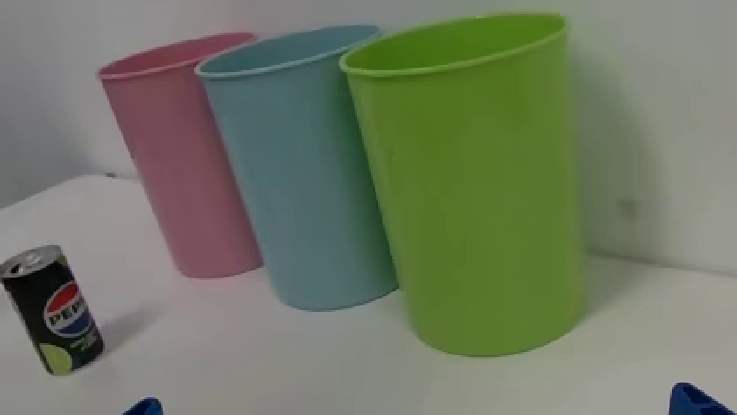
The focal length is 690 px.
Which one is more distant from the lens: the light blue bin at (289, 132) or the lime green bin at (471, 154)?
That would be the light blue bin.
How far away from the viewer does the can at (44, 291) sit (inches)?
That's 22.5 in.
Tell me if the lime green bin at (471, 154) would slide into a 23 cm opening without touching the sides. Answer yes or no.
yes
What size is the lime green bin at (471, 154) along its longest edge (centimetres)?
That's around 26.5 cm.
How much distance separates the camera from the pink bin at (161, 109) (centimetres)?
Its depth is about 63.9 cm.
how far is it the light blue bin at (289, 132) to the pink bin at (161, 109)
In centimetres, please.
Around 17.2 cm.
